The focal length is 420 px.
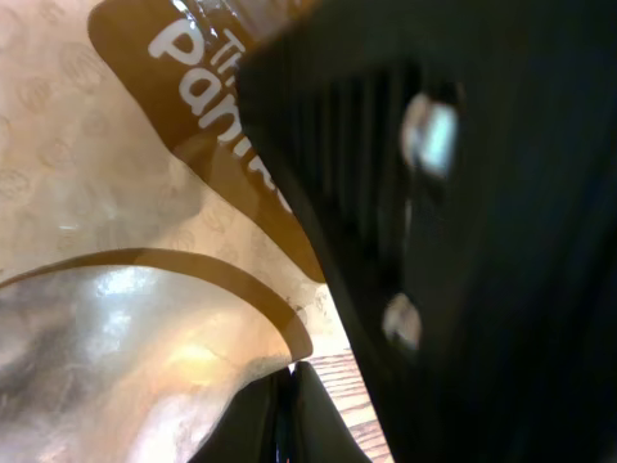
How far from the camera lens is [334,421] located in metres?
0.066

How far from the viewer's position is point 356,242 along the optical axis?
71mm

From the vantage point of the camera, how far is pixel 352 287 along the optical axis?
6.6cm

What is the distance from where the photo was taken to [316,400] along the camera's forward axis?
73 millimetres
